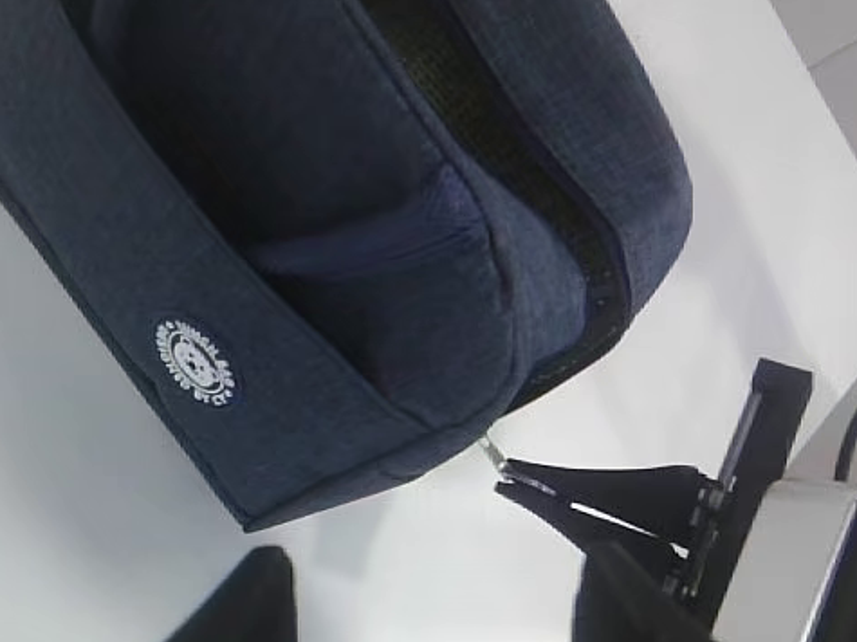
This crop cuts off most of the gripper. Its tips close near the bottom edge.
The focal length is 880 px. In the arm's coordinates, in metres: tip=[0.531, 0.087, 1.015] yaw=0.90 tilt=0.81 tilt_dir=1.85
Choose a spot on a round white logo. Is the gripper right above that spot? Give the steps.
Round white logo: pixel (193, 363)
Going straight down, the gripper lands at: (70, 617)
Offset right in the picture ≈ 0.019 m
Offset up in the picture ≈ 0.085 m
Picture right, in the arm's axes = (cos(yaw), sin(yaw)) = (cos(0.90), sin(0.90)) = (0.622, 0.783)
Picture up, in the arm's axes = (-sin(yaw), cos(yaw)) = (-0.783, 0.622)
Move = offset right · picture right + offset up · picture up = 0.019 · (0.622, 0.783) + 0.085 · (-0.783, 0.622) = (-0.055, 0.068) m
Goal = tip + move = (0.531, 0.087) + (-0.055, 0.068) = (0.476, 0.155) m
Distance to move = √((-0.055)² + 0.068²) = 0.087 m
Lined up (within 0.02 m)? 0.087 ≥ 0.02, so no
